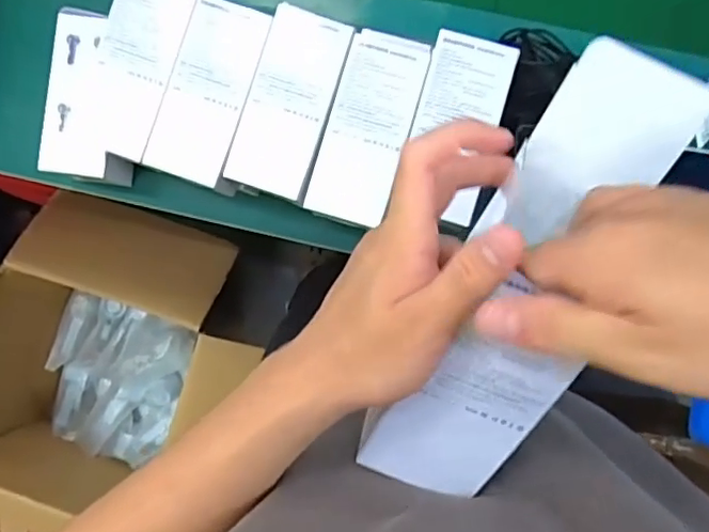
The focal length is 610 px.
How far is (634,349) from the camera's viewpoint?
212mm

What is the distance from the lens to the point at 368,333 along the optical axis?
27.2cm

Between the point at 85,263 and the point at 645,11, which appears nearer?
the point at 645,11

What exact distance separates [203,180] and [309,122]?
10.9cm

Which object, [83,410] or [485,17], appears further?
[83,410]

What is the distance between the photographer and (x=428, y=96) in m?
0.539

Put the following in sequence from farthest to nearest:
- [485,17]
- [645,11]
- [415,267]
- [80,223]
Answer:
[80,223]
[645,11]
[485,17]
[415,267]

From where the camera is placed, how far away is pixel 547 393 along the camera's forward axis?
0.992 ft

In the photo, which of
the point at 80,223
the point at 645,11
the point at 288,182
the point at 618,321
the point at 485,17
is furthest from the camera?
the point at 80,223

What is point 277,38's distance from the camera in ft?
1.787

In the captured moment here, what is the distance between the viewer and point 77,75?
24.57 inches

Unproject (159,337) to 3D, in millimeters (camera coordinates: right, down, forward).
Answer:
(-422, 154, 1319)

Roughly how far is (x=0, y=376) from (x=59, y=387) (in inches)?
8.11

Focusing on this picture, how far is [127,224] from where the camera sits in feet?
3.908

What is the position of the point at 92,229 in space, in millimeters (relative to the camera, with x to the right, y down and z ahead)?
(-510, -72, 1185)

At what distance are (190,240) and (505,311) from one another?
102.9 cm

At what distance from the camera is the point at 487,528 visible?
295 mm

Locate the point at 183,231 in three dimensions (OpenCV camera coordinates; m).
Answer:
(-0.336, -0.068, 1.196)

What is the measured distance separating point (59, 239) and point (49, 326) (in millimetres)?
286

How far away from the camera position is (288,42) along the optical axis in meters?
0.544

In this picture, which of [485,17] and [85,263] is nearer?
[485,17]

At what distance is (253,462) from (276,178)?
1.011 feet

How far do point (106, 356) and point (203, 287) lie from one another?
0.387 metres
